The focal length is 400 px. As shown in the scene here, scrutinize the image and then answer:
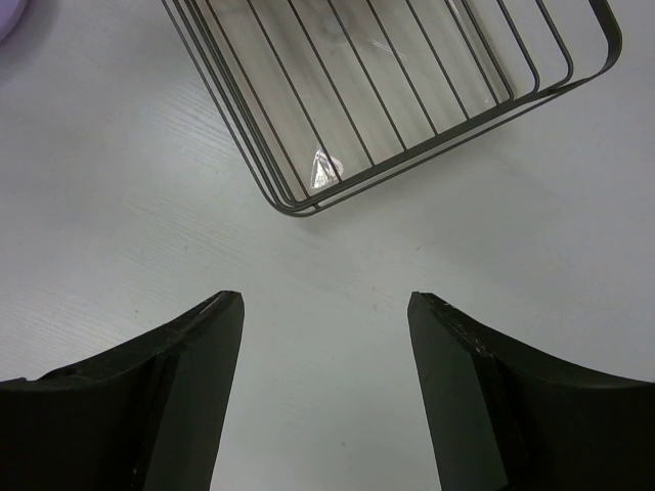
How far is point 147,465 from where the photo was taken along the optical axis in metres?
0.074

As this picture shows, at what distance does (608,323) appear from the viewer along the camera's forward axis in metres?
0.395

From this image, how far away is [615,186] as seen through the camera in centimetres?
39.8

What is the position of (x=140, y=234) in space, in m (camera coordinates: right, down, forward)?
(-0.166, -0.008, 0.364)

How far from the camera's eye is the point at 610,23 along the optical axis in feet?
0.845

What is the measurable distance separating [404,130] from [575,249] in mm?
206

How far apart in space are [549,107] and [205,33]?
336mm

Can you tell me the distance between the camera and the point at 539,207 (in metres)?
0.392

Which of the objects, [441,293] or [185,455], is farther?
[441,293]

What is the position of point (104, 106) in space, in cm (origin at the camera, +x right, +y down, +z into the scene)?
(-20.0, -12.5, 36.4)

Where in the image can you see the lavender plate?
(6, 14)

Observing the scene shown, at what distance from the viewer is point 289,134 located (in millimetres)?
369

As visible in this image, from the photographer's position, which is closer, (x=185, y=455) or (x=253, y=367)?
(x=185, y=455)

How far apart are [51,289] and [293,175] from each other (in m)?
0.240

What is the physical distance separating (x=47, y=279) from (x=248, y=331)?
0.185 meters

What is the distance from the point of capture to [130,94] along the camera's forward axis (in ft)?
1.201

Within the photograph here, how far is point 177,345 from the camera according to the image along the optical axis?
0.299 ft
